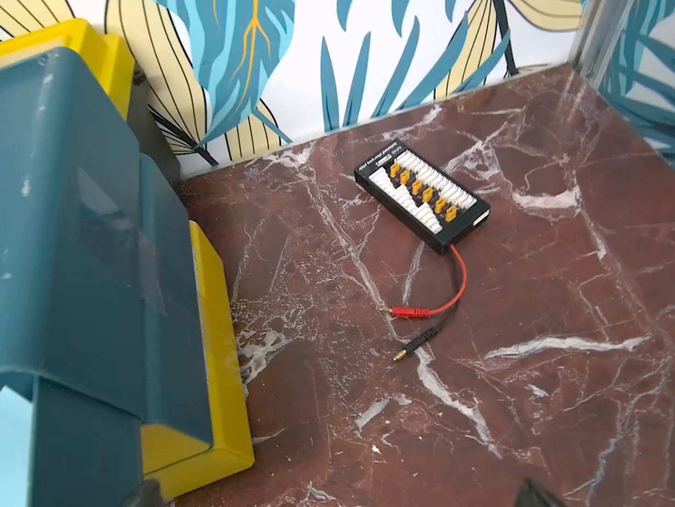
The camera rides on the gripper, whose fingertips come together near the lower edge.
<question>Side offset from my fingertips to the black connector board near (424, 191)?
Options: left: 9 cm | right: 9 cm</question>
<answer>right: 9 cm</answer>
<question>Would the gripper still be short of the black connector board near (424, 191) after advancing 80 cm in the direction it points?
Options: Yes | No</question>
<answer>No</answer>
